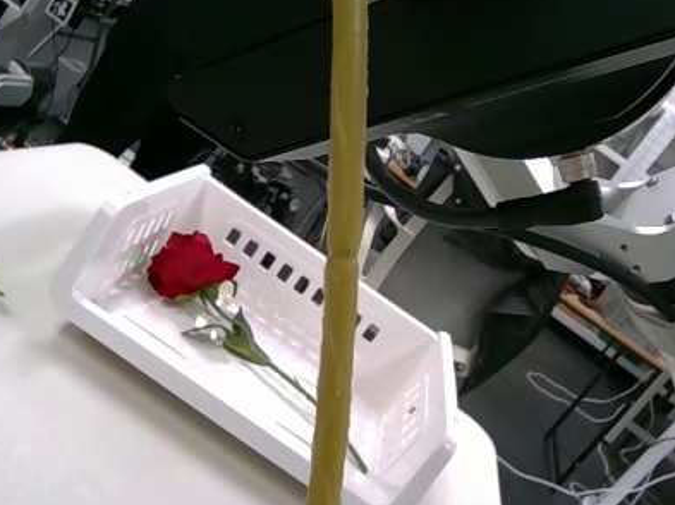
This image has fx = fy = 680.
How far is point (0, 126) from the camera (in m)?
2.285
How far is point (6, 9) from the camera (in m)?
2.129
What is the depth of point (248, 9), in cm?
12.1
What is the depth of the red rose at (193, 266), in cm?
71.9
